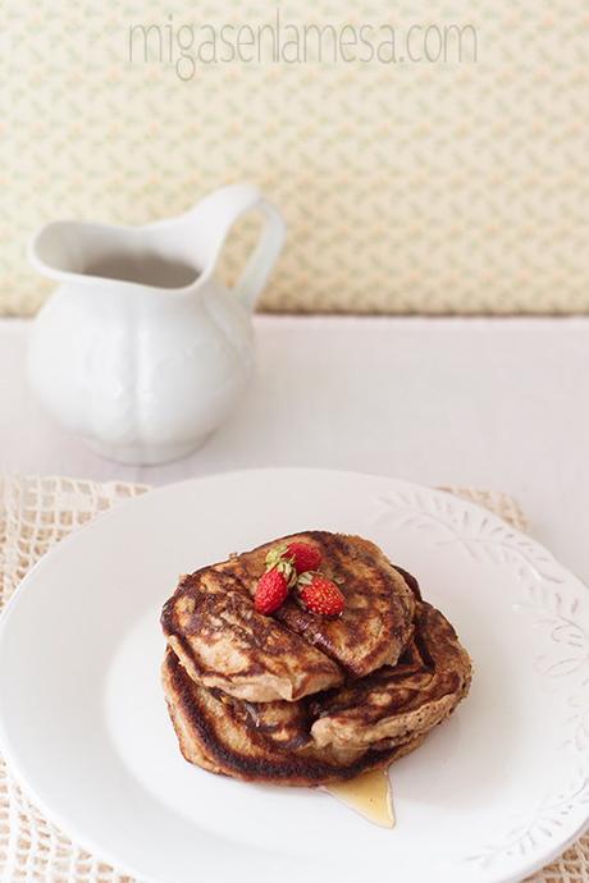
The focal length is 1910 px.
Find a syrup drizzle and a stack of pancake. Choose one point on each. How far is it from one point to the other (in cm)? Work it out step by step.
Syrup drizzle: pixel (368, 796), depth ≈ 66.6 cm
Stack of pancake: pixel (307, 669), depth ≈ 66.3 cm
Offset across the image ≈ 4.9 cm
Depth offset = 66.6 - 66.3 = 0.3 cm
Distance = sqrt(offset across the image^2 + depth offset^2) = sqrt(4.9^2 + 0.3^2) = 4.9 cm
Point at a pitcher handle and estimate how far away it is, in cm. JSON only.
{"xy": [266, 239], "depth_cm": 90.7}
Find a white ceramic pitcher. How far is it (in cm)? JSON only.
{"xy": [149, 325], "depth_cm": 84.3}
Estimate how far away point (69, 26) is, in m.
0.932
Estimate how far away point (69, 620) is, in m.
0.736
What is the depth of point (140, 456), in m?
0.877
